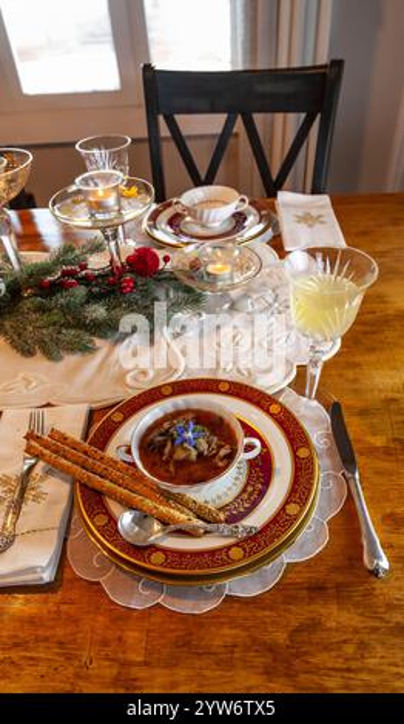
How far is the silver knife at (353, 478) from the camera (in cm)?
57.3
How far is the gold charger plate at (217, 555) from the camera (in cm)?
49.7
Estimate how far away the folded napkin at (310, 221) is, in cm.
107.6
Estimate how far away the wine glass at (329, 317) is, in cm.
69.4
